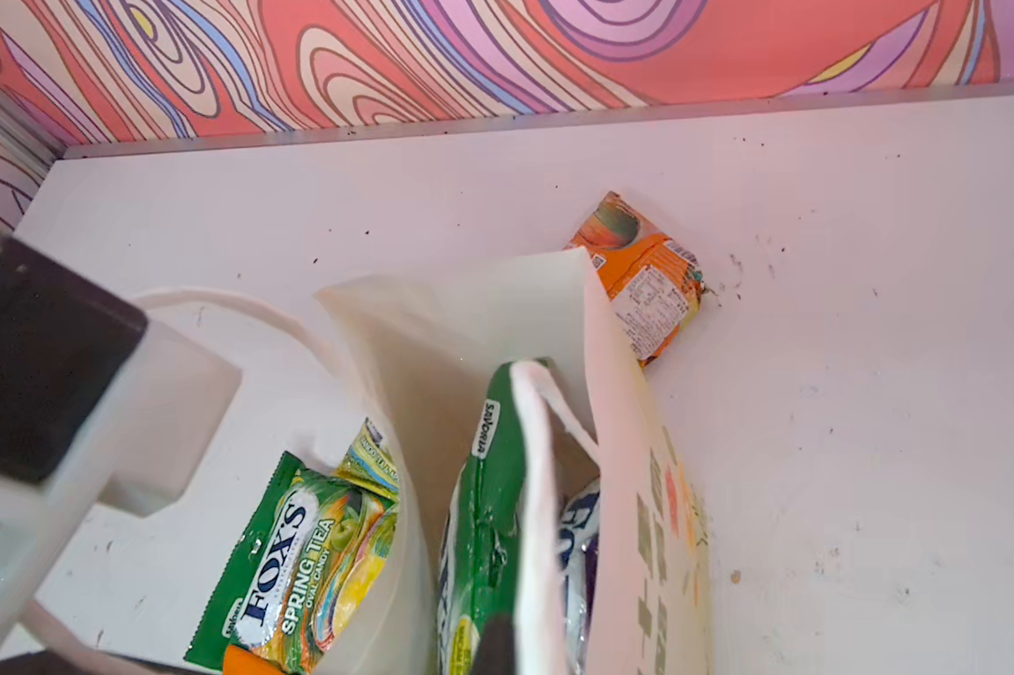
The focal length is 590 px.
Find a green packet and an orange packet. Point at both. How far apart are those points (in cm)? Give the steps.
Green packet: at (311, 550), depth ≈ 41.8 cm
Orange packet: at (652, 275), depth ≈ 45.1 cm
Difference across the image ≈ 30.8 cm
Depth difference = 45.1 - 41.8 = 3.3 cm
Straight-line distance = √(difference across the image² + depth difference²) = √(30.8² + 3.3²) = 31.0 cm
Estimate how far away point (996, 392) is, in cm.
40.0
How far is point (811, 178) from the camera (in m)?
0.508
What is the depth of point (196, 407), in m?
0.112
